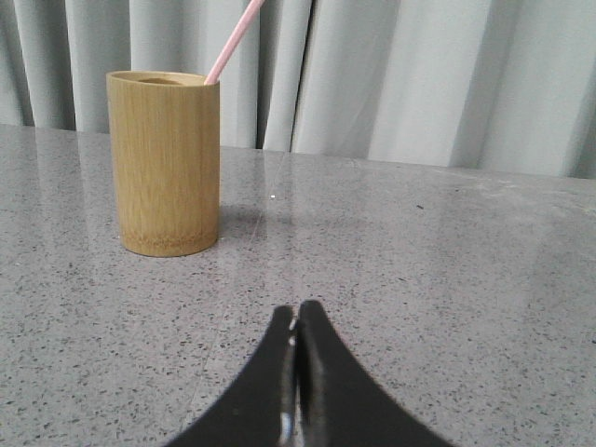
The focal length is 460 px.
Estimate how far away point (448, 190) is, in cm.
56.8
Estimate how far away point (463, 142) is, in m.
0.678
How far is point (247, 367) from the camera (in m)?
0.084
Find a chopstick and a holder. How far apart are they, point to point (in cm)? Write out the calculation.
Chopstick: at (235, 42), depth ≈ 32.5 cm
Holder: at (165, 163), depth ≈ 31.9 cm
Gap across the image ≈ 9.8 cm
Depth gap = 32.5 − 31.9 = 0.6 cm
Total distance = √(gap across the image² + depth gap²) = √(9.8² + 0.6²) = 9.8 cm
